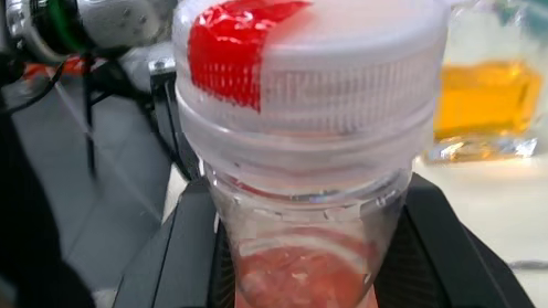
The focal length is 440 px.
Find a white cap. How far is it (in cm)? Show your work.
Location: (334, 136)
Edges: (178, 77), (438, 77)
Apparent size = 438 − 178 = 260 px
Physical size ≈ 3.6 cm
Depth = focal length × physical size ÷ apparent size = 440 × 3.6 ÷ 260 = 6.1 cm
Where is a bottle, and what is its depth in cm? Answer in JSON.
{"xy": [308, 161], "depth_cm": 5.8}
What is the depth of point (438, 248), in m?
0.064
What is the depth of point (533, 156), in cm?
36.2
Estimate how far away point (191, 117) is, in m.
0.062
